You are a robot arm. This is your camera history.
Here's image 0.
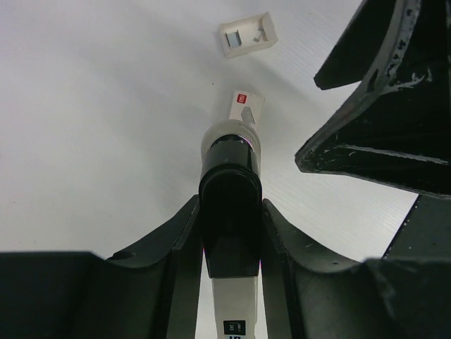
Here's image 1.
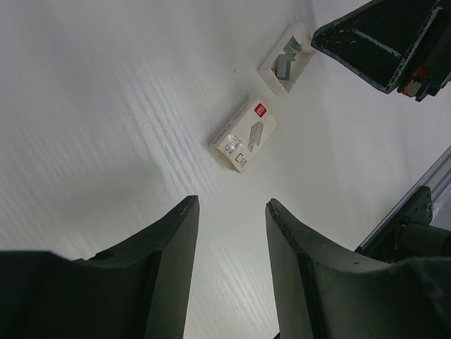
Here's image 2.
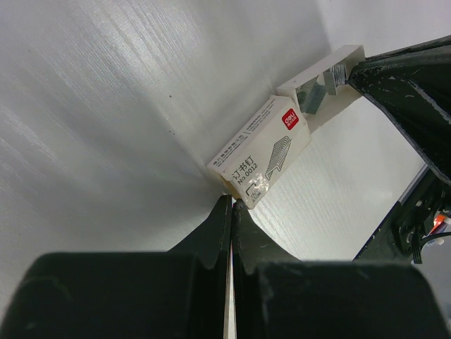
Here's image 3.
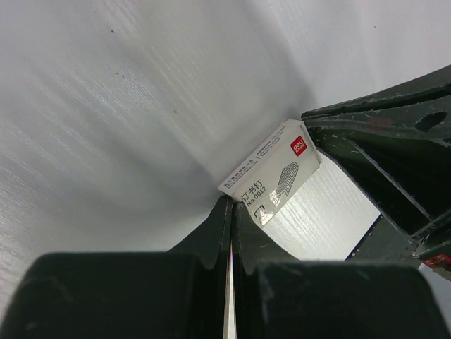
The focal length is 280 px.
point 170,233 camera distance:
13.9 cm
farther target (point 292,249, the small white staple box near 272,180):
point 292,249
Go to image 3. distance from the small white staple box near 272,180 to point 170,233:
5.9 cm
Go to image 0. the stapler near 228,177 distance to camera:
11.2 cm
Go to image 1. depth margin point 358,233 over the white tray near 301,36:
11.8 cm
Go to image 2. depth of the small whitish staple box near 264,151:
13.4 cm
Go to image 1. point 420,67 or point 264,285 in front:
point 420,67
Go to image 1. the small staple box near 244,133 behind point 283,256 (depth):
10.8 cm
